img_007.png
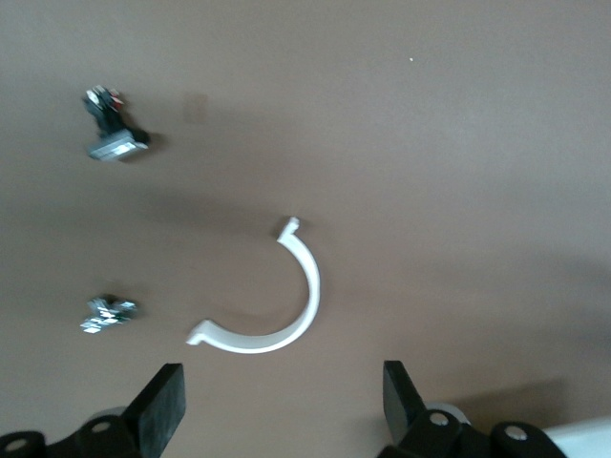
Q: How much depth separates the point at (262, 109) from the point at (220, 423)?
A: approx. 128 mm
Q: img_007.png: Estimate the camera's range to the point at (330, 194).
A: approx. 397 mm
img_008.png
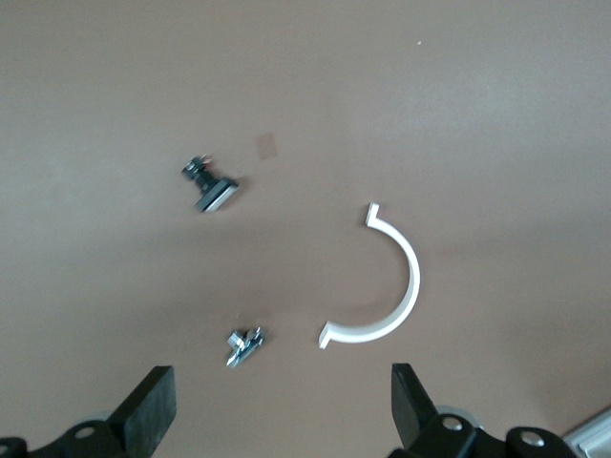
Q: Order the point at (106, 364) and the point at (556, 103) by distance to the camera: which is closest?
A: the point at (556, 103)
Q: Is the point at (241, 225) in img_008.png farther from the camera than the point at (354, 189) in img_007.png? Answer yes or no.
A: yes
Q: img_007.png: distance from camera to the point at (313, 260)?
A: approx. 420 mm
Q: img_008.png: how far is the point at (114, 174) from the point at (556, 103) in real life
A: approx. 548 mm
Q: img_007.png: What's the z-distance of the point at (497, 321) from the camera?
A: approx. 442 mm
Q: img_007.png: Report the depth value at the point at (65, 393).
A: approx. 488 mm
